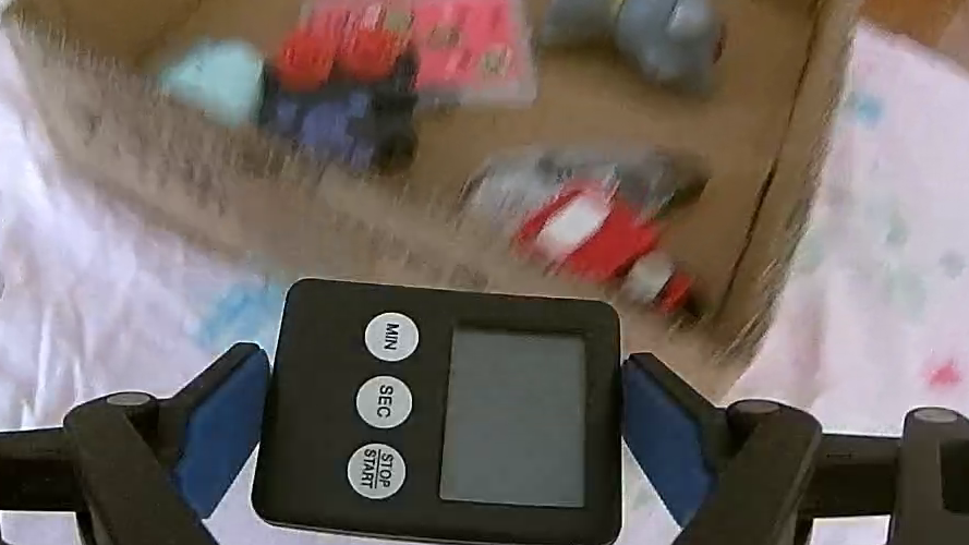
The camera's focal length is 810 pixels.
Input: Grasp planning: width of the black kitchen timer (cm)? Answer in JSON.
Output: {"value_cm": 5.3}
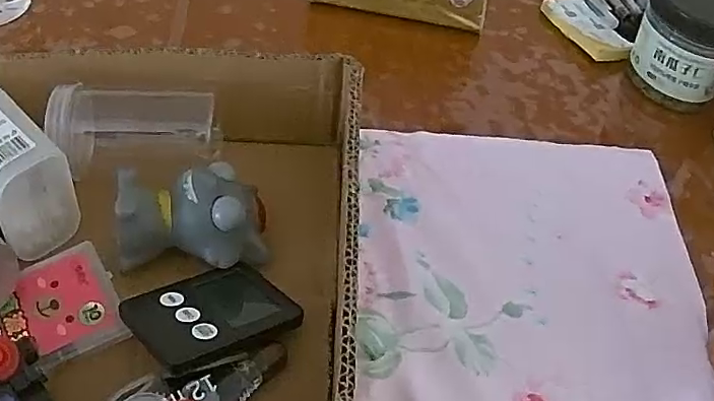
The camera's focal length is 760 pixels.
Input: Grasp planning: width of the black remote (cm)? Answer in JSON.
Output: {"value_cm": 6.8}
